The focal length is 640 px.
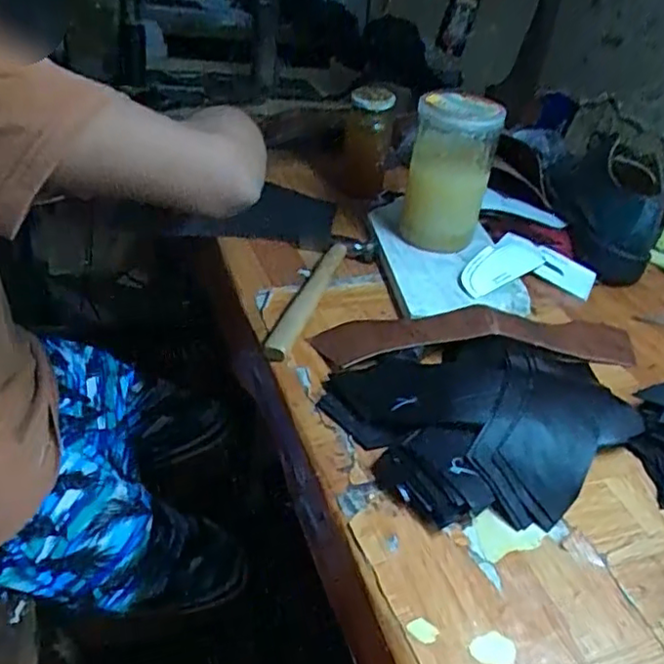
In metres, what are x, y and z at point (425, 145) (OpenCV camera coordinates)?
(0.109, -0.218, 0.745)

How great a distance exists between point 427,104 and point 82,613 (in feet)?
2.543

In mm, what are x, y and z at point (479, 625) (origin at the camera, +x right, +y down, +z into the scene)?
(94, 186, 405)

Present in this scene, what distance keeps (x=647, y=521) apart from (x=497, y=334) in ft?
0.702

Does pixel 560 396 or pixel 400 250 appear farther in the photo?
pixel 400 250

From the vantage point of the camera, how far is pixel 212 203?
2.138 feet

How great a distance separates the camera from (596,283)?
0.779 meters

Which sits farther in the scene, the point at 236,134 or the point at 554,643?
the point at 236,134

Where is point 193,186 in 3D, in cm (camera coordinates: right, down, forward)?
(-12.7, -13.4, 58.8)

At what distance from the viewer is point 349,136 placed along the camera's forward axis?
938 millimetres

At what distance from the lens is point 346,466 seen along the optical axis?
50.3cm

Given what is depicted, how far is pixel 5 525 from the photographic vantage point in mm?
658

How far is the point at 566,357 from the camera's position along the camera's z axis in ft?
2.094

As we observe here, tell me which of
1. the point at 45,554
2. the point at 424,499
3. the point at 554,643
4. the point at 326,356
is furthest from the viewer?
the point at 45,554

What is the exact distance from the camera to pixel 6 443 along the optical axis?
672 millimetres

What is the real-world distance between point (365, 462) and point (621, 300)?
0.450m

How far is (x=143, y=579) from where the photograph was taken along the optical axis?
0.728 metres

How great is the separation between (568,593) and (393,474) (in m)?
0.143

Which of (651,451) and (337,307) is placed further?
(337,307)

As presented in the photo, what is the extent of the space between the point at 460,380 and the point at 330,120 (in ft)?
1.783

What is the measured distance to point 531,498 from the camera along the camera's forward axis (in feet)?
1.586

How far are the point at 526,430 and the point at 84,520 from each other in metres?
0.480

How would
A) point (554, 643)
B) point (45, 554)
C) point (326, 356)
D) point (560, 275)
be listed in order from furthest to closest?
point (560, 275) > point (45, 554) > point (326, 356) > point (554, 643)
